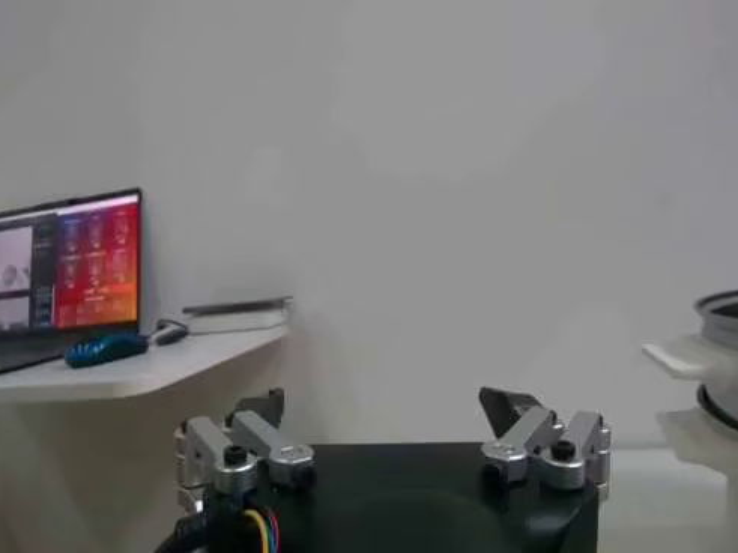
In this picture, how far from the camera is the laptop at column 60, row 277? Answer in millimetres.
755 millimetres.
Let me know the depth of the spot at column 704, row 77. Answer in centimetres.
Depth: 62.7 centimetres.
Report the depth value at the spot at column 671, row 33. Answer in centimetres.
The camera is 63.2 centimetres from the spot at column 671, row 33.
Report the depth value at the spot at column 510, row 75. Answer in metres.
Close to 0.666 metres.
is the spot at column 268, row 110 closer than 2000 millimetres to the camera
Yes.
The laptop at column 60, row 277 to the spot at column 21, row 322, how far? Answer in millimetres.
~96 millimetres
